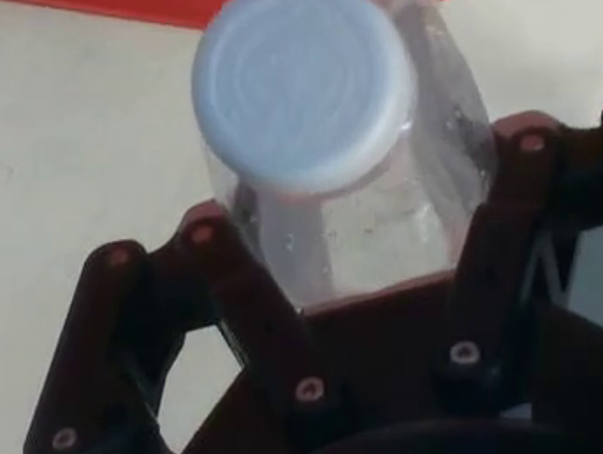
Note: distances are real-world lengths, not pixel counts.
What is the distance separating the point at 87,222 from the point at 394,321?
0.347 m

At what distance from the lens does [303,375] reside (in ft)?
0.461

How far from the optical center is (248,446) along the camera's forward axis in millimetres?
141

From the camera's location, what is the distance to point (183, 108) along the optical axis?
0.470 meters

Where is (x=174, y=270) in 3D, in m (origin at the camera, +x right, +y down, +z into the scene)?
(-0.022, 0.008, 0.187)

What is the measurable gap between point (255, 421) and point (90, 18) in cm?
29.4

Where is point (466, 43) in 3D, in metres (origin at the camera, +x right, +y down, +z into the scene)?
(0.083, -0.093, 0.556)

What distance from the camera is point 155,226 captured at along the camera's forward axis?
513 millimetres

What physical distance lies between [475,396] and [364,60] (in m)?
0.060

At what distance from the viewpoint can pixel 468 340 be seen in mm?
138

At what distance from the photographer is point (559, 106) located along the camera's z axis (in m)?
0.648

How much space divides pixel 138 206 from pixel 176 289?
0.315m

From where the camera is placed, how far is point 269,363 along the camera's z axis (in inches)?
5.68

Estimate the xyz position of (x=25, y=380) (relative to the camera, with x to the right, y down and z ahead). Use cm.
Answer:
(-14.1, 7.9, 53.6)

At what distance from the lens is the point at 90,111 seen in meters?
0.439

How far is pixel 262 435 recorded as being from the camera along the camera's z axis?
14.1cm
